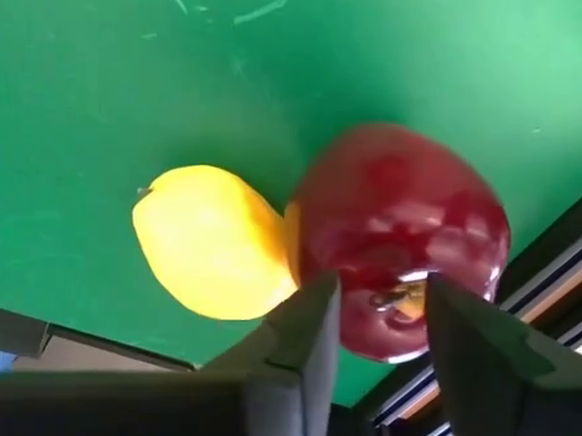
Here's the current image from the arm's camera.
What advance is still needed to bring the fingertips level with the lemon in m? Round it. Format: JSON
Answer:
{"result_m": 0.04}
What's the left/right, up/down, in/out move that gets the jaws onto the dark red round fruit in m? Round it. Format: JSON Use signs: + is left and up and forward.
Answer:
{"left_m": 0.00, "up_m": 0.01, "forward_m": 0.01}
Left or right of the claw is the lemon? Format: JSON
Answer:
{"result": "left"}
